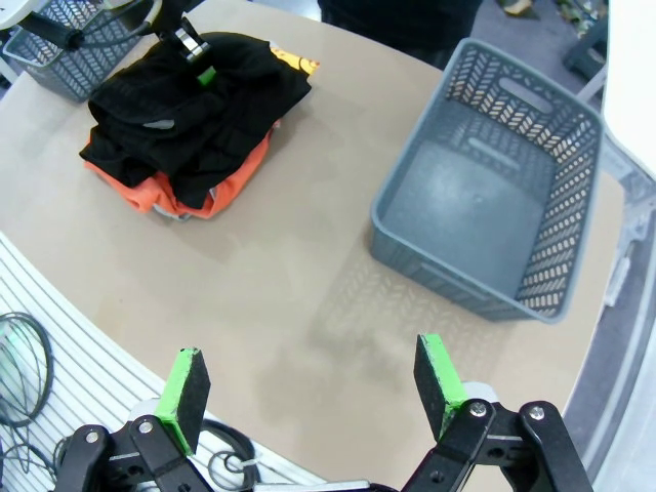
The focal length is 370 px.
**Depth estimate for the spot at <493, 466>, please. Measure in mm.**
394 millimeters

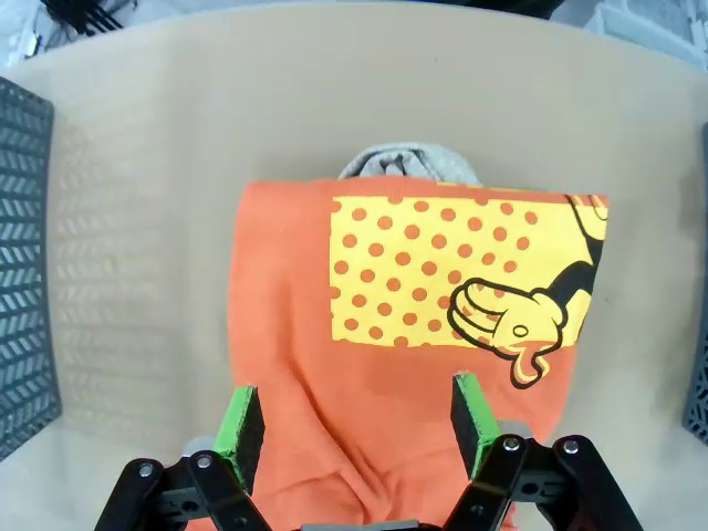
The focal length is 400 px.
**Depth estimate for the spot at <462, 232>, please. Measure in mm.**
171 millimeters

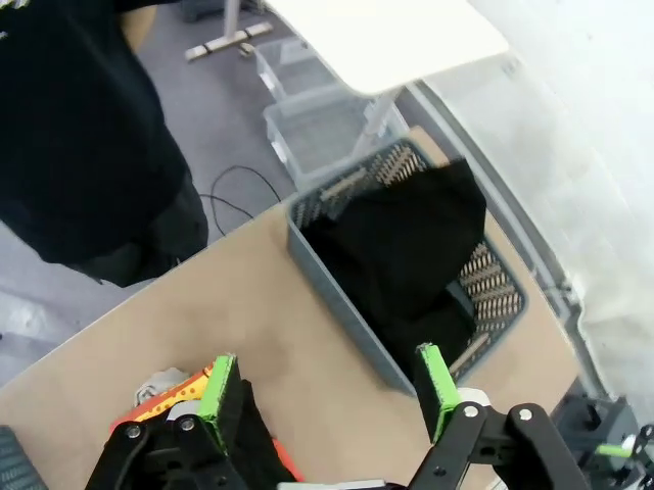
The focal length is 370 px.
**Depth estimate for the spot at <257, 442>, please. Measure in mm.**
389 millimeters

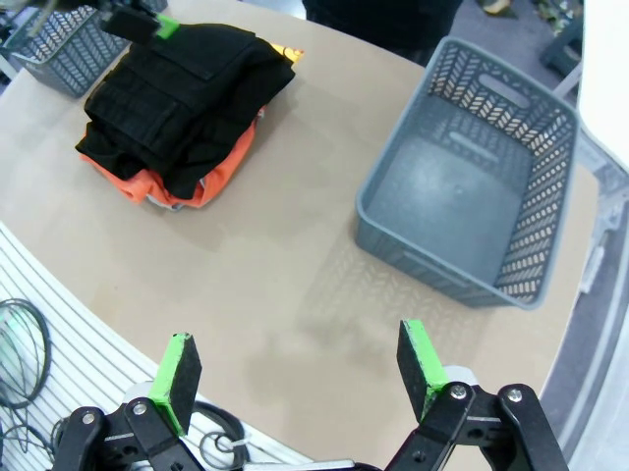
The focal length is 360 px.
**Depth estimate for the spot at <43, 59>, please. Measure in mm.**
537 millimeters

